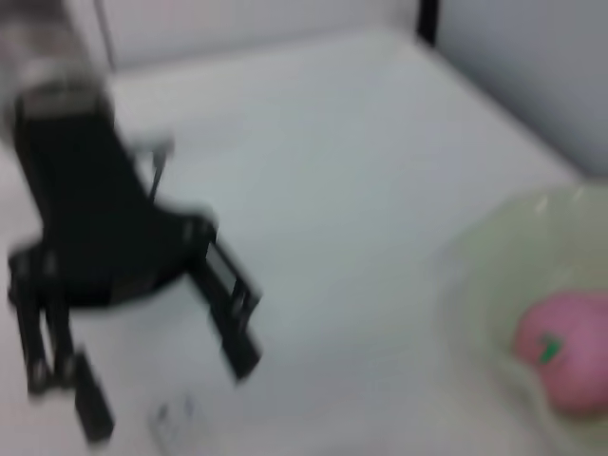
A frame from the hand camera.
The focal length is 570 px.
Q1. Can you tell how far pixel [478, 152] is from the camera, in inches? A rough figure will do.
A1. 23

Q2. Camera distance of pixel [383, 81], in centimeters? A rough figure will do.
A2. 70

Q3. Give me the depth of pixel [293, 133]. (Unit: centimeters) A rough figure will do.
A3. 62

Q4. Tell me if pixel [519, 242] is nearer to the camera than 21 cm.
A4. No

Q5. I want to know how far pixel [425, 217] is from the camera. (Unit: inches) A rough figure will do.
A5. 20

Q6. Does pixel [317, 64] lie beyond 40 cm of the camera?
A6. Yes

